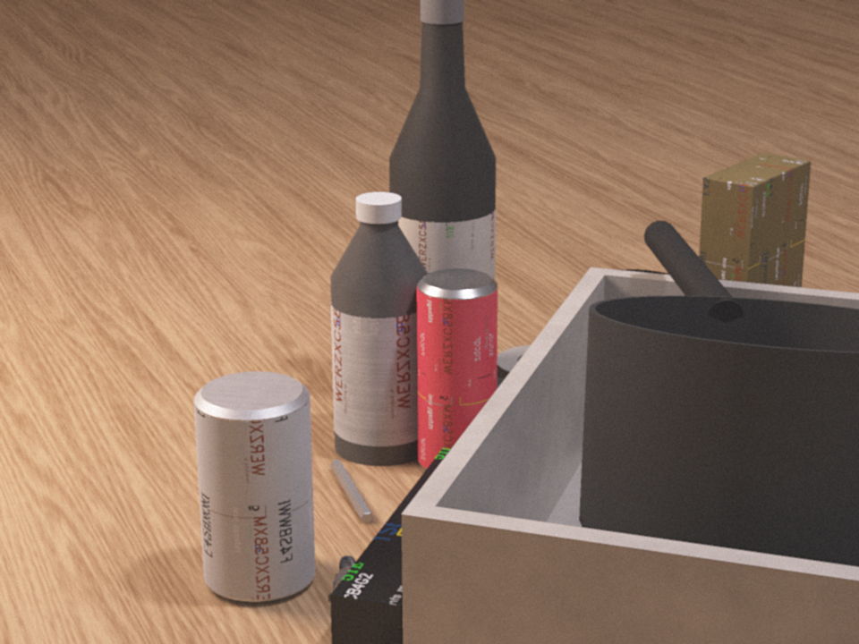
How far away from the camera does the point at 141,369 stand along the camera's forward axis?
1336mm

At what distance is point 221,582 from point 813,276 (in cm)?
74.8

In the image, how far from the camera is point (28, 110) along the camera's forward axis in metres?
2.174

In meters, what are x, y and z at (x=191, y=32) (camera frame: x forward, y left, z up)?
(2.670, 0.372, 0.452)

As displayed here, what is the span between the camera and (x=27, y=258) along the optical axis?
63.02 inches

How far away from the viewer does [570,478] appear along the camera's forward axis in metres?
1.136

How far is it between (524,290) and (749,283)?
38.0 centimetres

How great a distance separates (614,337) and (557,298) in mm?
630

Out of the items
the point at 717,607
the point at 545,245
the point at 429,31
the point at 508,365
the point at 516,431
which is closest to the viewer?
the point at 717,607

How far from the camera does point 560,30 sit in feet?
8.758

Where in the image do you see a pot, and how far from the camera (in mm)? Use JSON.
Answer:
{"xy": [722, 417], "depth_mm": 817}

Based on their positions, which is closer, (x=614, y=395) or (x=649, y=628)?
(x=649, y=628)

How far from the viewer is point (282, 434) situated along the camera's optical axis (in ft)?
3.136

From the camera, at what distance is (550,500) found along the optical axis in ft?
3.564

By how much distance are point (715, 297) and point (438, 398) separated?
0.217 meters

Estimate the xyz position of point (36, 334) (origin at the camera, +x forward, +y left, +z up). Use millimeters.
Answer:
(1410, 324, -11)

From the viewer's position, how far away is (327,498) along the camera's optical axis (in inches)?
44.11

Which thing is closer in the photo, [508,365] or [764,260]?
[764,260]
